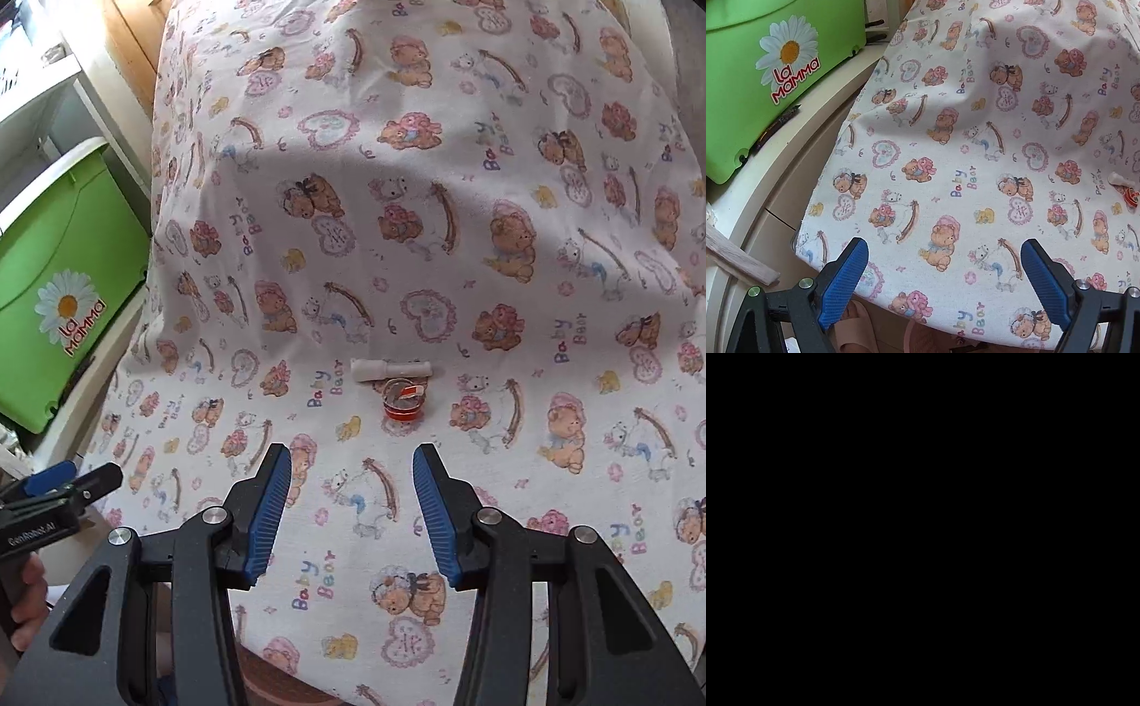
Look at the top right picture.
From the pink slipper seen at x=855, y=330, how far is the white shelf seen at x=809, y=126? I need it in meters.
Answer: approximately 0.481m
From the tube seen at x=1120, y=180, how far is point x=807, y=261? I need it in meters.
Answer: approximately 0.362m
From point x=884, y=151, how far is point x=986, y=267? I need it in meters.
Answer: approximately 0.157m
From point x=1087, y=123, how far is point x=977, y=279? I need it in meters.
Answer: approximately 0.197m
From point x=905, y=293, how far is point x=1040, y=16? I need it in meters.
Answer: approximately 0.287m
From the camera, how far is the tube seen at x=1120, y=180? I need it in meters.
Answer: approximately 0.171m
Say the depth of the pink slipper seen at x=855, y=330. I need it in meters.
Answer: approximately 0.403m
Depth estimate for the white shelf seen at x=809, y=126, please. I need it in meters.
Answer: approximately 0.257m
